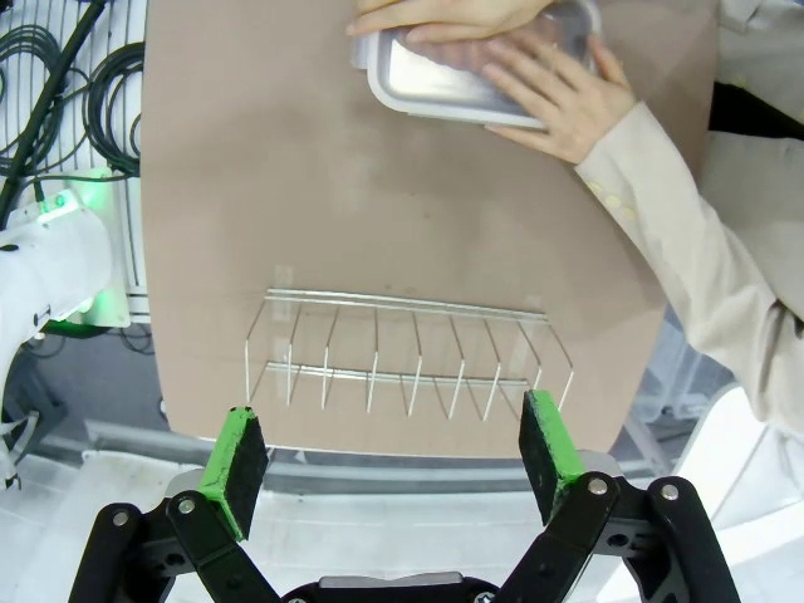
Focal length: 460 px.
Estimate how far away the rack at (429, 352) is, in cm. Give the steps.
Real size ≈ 38.1 cm
Edges: (245, 345), (573, 369)
Size in pixels = √((573 − 245)² + (369 − 345)²) = 329 px
Distance = focal length × real size ÷ size in pixels = 460 × 38.1 ÷ 329 = 53.3 cm
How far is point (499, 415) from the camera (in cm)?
53.9
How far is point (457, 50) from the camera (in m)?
0.34
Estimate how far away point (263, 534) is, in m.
1.49
